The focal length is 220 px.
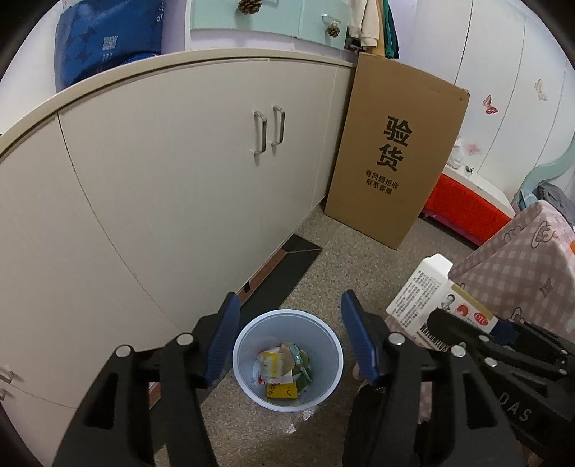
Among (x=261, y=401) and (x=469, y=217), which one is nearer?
(x=261, y=401)

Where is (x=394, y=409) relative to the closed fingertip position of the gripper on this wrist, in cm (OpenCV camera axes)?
(3.0, 1.3, -8.7)

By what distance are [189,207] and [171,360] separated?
1.156 ft

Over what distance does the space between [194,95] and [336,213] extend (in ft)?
3.076

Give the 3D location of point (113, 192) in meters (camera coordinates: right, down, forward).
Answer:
(-0.232, -0.063, 0.218)

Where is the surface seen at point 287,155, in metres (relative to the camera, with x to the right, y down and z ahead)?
(-0.004, -0.237, 0.589)

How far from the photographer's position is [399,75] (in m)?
0.541

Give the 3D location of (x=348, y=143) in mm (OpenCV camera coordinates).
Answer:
(247, -401, 843)

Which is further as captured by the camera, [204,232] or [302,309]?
[302,309]

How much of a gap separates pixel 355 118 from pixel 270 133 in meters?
0.478

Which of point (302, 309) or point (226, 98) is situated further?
point (302, 309)

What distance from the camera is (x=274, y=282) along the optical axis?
33.69 inches

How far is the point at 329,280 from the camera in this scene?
0.882 metres

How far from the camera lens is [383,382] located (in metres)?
0.061

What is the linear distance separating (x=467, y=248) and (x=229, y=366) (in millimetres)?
1474

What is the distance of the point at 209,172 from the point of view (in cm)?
37.1

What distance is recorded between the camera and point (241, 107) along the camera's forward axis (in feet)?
1.138

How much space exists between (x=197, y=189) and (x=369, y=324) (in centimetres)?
36.5

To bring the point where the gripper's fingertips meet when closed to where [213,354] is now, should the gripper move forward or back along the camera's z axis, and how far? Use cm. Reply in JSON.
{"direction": "back", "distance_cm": 5.7}

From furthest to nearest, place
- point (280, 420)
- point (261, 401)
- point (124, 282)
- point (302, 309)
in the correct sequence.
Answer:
point (302, 309), point (280, 420), point (261, 401), point (124, 282)

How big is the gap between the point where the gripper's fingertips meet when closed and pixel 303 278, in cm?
75.8

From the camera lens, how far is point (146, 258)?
321 millimetres

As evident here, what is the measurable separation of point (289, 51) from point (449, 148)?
25.74 inches

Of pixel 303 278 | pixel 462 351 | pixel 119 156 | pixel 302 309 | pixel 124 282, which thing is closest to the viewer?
pixel 462 351

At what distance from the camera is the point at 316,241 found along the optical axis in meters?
1.019

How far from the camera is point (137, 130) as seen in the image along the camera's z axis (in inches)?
8.17

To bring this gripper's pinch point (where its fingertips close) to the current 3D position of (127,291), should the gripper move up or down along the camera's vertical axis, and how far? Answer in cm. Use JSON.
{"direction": "down", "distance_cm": 5.5}
